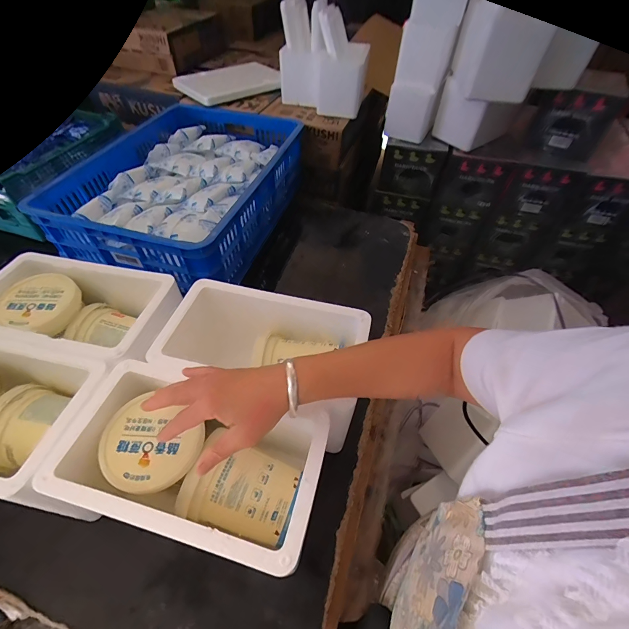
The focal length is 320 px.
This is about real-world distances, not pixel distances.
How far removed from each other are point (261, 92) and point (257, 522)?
3.688 ft

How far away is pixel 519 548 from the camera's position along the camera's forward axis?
193mm

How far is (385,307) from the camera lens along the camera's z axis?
2.396 feet

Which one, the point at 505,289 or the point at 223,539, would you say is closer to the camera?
the point at 223,539

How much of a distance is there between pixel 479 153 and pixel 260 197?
0.664 m

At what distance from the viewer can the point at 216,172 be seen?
0.818m

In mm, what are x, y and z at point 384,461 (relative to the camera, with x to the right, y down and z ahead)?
(150, 312, 689)

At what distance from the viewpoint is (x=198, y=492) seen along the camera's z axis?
39.2 centimetres

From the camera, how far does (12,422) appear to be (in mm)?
430

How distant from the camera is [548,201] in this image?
0.983 metres

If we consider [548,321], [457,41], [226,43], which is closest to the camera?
[457,41]

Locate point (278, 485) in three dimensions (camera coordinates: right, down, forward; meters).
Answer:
(-0.045, 0.214, 0.405)

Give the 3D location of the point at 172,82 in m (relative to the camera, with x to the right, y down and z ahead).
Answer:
(-0.456, -0.744, 1.038)

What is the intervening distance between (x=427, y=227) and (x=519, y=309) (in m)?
0.402

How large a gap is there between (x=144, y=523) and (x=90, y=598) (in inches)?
9.00

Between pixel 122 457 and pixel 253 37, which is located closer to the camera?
pixel 122 457

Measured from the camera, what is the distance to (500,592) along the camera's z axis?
7.61 inches

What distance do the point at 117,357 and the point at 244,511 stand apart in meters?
0.255

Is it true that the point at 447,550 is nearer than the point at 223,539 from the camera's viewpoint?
Yes

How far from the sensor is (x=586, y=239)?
1.028m

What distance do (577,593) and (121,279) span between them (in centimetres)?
62.3

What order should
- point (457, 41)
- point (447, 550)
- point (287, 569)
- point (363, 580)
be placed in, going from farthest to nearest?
point (457, 41) → point (363, 580) → point (287, 569) → point (447, 550)

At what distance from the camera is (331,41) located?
858 mm
